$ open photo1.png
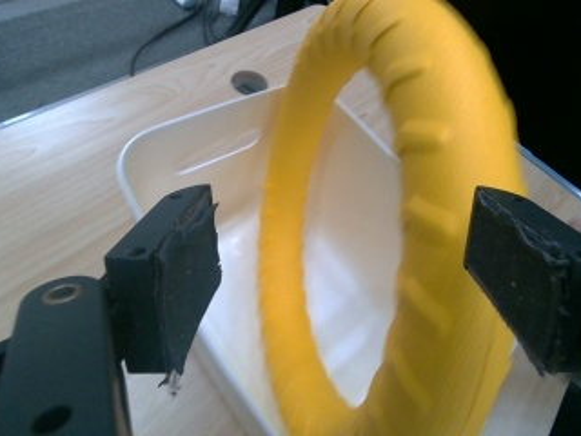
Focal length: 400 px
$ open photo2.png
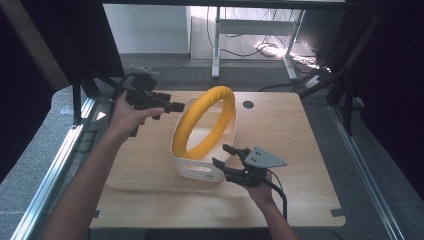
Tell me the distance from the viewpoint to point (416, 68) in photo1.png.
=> Approx. 16.9 cm
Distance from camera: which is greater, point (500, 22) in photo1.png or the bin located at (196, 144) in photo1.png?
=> Point (500, 22) in photo1.png
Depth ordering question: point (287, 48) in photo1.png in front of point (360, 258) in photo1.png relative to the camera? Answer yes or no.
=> No
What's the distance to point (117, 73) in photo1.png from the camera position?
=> Approx. 139.9 cm
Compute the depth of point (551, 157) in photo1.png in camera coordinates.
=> Approx. 137.1 cm
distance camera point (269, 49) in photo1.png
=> Approx. 57.7 cm
